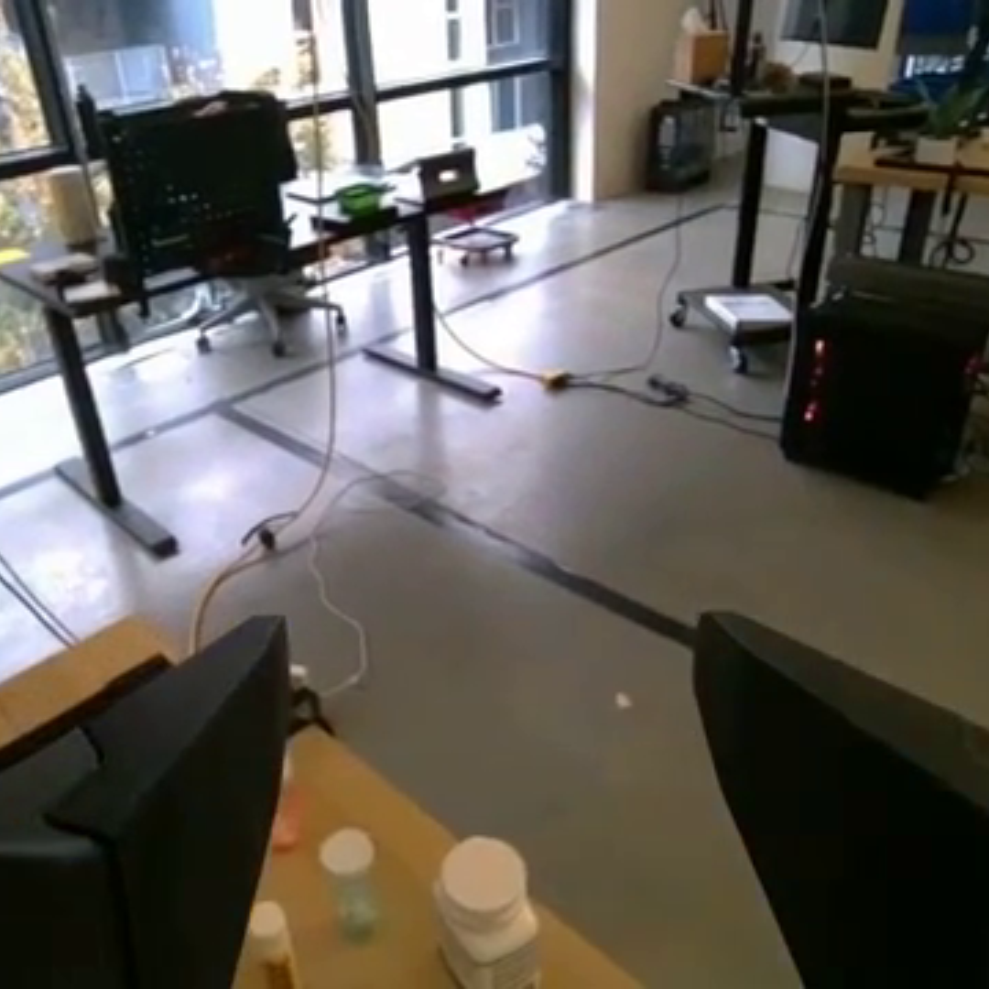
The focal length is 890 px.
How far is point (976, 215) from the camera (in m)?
3.130
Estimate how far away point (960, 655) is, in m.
2.051
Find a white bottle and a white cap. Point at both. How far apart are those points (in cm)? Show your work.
White bottle: pixel (487, 916), depth ~ 39.7 cm
White cap: pixel (344, 853), depth ~ 45.1 cm
Gap across the image ~ 6.9 cm
Depth gap = 45.1 - 39.7 = 5.4 cm
Total distance = sqrt(gap across the image**2 + depth gap**2) = sqrt(6.9**2 + 5.4**2) = 8.8 cm
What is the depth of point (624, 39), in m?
5.209
